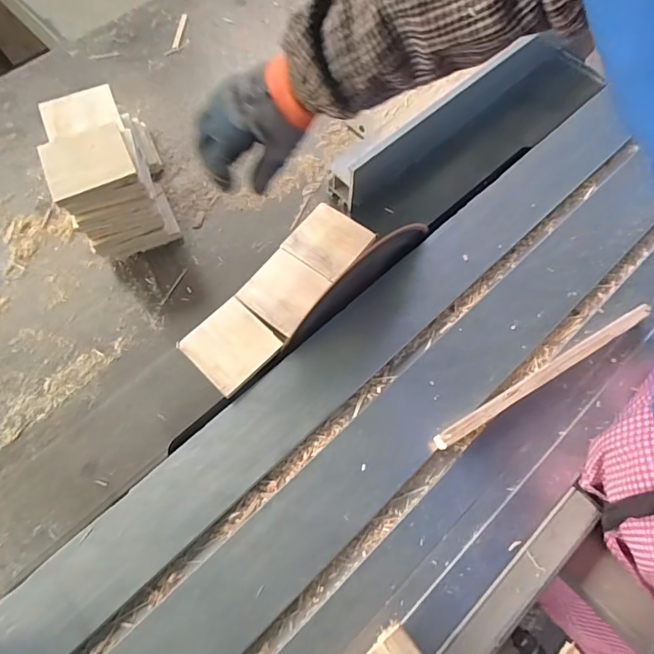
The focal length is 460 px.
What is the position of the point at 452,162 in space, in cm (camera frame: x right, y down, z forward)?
(18.7, -24.5, 68.4)

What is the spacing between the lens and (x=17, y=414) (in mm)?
518

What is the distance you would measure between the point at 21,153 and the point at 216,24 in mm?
378

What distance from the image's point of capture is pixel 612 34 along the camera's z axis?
234 mm

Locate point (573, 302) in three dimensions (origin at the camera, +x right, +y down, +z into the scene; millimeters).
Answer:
(306, -31, 568)

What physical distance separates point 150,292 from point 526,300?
468mm

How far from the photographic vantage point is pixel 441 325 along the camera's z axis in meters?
0.57

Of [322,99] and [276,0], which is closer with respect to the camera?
[322,99]

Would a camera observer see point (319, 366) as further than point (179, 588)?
Yes

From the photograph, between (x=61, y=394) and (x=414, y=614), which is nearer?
(x=414, y=614)

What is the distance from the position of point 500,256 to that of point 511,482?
285mm

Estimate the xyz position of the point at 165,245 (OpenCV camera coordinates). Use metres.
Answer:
(-0.212, -0.108, 0.602)

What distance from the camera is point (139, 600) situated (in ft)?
1.50

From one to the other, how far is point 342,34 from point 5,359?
0.51 metres

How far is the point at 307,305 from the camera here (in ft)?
1.81

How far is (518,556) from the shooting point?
45.5cm

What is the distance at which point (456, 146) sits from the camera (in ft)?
2.21

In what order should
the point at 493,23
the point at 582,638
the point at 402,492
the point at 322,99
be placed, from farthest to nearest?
the point at 582,638, the point at 402,492, the point at 322,99, the point at 493,23

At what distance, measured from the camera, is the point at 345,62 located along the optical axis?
0.37m

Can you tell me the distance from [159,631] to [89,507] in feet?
0.47

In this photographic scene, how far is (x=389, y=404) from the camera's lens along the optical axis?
0.52 meters

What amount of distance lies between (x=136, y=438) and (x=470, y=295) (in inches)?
17.04

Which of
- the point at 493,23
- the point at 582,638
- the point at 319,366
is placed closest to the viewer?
the point at 493,23
